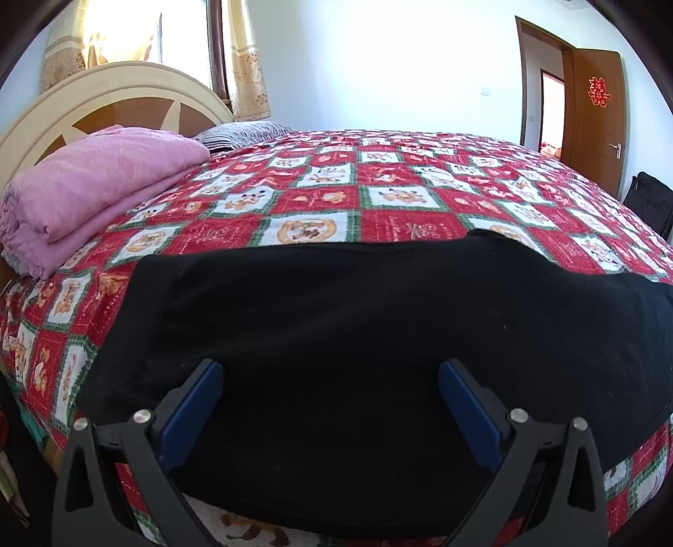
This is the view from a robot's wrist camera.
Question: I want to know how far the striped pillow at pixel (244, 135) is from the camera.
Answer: roughly 951mm

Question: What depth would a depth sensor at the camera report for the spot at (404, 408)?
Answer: roughly 93mm

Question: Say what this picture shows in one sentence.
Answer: A black cloth lies on a bed with a patterned red and white cover, with an open two-finger gripper in front of it.

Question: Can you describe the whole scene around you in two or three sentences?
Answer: I am at a bed in a bright room with white walls, and a black cloth is spread on its red, white and green patterned cover. Folded pink bedding and a striped pillow are near the curved headboard, beside a window with patterned curtains. In the background, a brown door with a red decoration stands open.

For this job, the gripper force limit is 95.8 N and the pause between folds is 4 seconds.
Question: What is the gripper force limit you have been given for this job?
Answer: The gripper force limit is 95.8 N.

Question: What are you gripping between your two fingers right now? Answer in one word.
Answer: Nothing

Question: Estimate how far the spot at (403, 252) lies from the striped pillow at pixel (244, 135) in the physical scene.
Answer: roughly 1113mm

